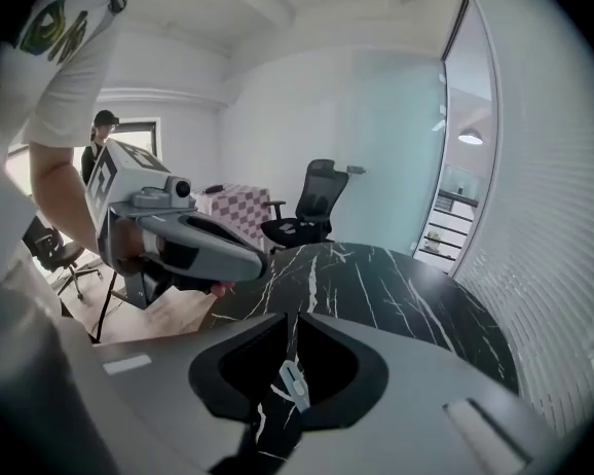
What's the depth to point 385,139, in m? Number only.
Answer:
1.3
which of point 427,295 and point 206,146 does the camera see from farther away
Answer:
point 206,146
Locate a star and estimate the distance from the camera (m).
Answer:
No star visible
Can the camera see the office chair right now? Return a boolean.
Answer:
True
